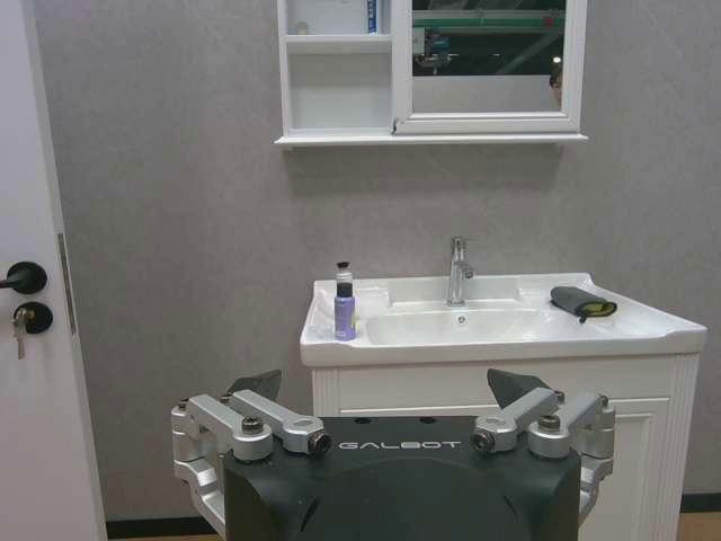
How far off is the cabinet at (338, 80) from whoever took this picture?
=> 1126 millimetres
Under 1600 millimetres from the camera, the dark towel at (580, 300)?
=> Yes
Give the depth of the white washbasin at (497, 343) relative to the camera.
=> 816 millimetres
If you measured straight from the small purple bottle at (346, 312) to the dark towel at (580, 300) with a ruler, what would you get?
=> 595 millimetres
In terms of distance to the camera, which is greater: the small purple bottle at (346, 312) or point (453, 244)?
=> Point (453, 244)
